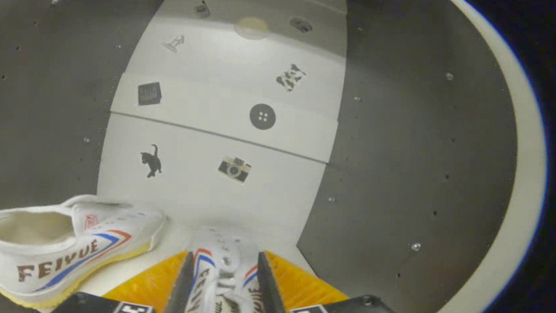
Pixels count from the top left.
### Pixel [365, 242] is it farther from camera than pixel [378, 141]?
no

### Pixel [248, 64] is it farther from camera than pixel [50, 256]?
yes

### Pixel [323, 248] is it farther from camera than pixel [334, 308]?
yes

### Please give distance of pixel [378, 141] from pixel [248, 64]. A rough figure will do. Say it as you would aloud.
twenty-one centimetres

### What is the depth value of pixel [163, 205]? A rough figure will do. Say it as you would aloud.
twenty-eight centimetres

### How distant is pixel [163, 205] from pixel [365, 242]? A rough figure will do. Say it as you would aloud.
twenty-seven centimetres

### How far is it from pixel [334, 308] over to pixel [50, 256]? A rough figure will do. Say it as you would aloud.
seventeen centimetres

